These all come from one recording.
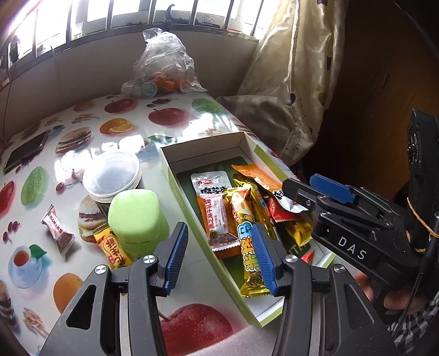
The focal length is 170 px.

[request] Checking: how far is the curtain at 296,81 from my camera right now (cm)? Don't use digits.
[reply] Forty-six centimetres.
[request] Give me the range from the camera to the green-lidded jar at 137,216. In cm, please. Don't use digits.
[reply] Thirteen centimetres.
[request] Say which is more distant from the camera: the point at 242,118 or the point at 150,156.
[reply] The point at 242,118.
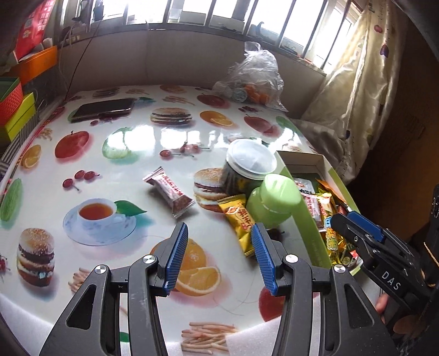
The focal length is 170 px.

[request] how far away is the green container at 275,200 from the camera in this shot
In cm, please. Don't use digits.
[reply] Eighteen centimetres.
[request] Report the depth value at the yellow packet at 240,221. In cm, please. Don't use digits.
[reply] Twenty centimetres.
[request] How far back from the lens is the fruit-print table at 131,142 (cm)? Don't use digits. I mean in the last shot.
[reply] Twenty-seven centimetres.
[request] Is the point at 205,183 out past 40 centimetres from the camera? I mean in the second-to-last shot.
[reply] No.
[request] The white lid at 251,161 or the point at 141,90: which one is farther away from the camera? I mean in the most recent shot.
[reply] The point at 141,90.
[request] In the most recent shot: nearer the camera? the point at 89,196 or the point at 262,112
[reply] The point at 89,196.
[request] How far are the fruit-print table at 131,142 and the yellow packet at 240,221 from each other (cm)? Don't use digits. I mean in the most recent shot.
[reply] Twenty-two centimetres.
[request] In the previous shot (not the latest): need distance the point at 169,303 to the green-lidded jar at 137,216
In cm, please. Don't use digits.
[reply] Ten centimetres.
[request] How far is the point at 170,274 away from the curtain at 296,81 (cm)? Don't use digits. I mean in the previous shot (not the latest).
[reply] Sixty-four centimetres.
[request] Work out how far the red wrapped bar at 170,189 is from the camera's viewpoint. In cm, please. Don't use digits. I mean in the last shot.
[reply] Twenty centimetres.
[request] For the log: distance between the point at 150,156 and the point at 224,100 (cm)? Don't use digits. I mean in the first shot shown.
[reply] Forty-eight centimetres.
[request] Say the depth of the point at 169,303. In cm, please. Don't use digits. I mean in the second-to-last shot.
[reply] Fourteen centimetres.
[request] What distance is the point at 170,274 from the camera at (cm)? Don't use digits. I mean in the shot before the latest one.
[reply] Seven centimetres.
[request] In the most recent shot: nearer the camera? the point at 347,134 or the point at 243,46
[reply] The point at 243,46.
